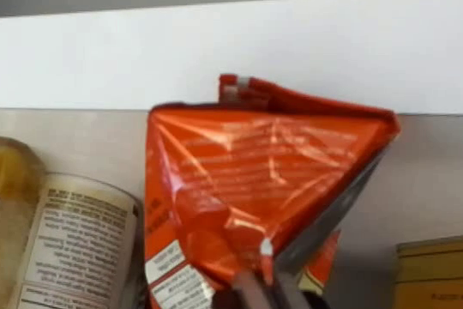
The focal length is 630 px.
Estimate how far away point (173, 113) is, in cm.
16.6
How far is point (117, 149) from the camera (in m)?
0.261
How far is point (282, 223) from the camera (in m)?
0.161
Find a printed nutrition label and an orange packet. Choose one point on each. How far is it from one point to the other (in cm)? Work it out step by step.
Printed nutrition label: pixel (70, 287), depth ≈ 29.8 cm
Orange packet: pixel (253, 156), depth ≈ 16.2 cm
Gap in the image plane ≈ 7.6 cm
Depth gap = 29.8 - 16.2 = 13.6 cm
Total distance = √(gap in the image plane² + depth gap²) = √(7.6² + 13.6²) = 15.6 cm
